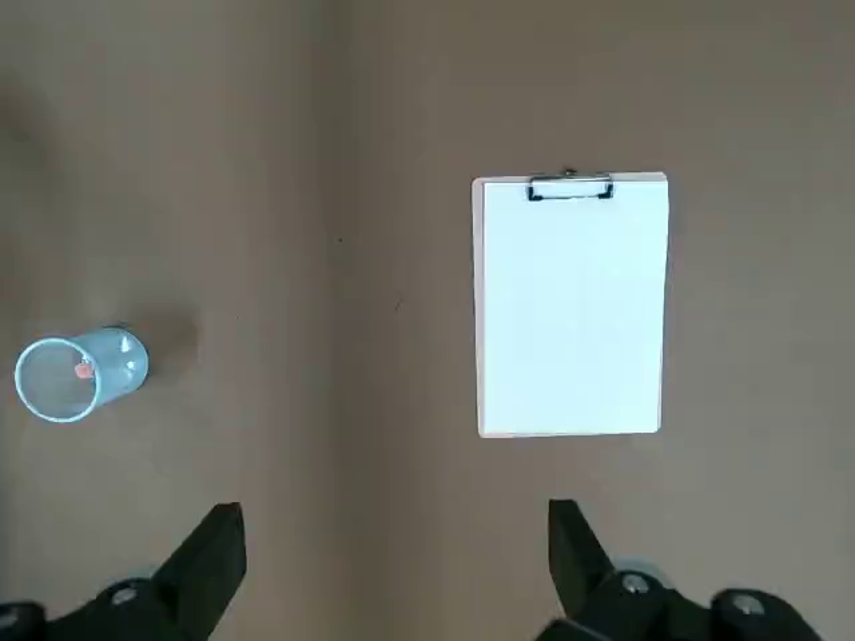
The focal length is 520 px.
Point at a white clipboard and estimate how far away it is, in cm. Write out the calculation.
Pixel: (571, 307)
Opposite edges: (570, 173), (574, 434)
Apparent span = sqrt((574 - 570)^2 + (434 - 173)^2) = 261 px
Real span: about 30.9 cm
Depth = focal length * real span / apparent span = 520 * 30.9 / 261 = 61.6 cm
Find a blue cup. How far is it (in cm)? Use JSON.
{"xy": [74, 378], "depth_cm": 58.2}
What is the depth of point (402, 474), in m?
0.640
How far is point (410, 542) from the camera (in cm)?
65.2
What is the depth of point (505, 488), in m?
0.641
